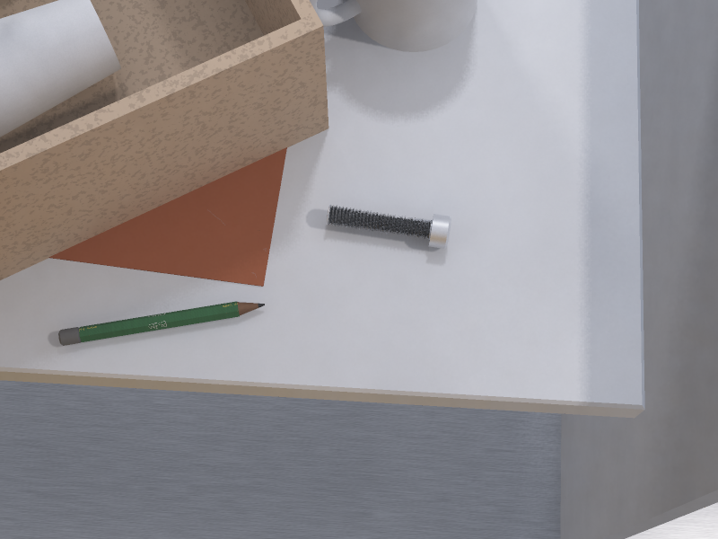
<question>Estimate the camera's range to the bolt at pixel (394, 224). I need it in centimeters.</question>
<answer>65.5 cm.</answer>
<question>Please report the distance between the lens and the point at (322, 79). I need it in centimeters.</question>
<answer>62.5 cm.</answer>
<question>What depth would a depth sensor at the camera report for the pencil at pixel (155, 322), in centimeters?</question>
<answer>64.2 cm.</answer>
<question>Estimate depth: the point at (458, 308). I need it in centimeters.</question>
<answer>65.4 cm.</answer>
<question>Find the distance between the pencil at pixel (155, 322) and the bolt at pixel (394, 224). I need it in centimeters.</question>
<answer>14.3 cm.</answer>
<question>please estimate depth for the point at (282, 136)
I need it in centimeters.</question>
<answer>66.5 cm.</answer>
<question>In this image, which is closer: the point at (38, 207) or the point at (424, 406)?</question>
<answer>The point at (38, 207).</answer>
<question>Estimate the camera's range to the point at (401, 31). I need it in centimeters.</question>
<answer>68.1 cm.</answer>
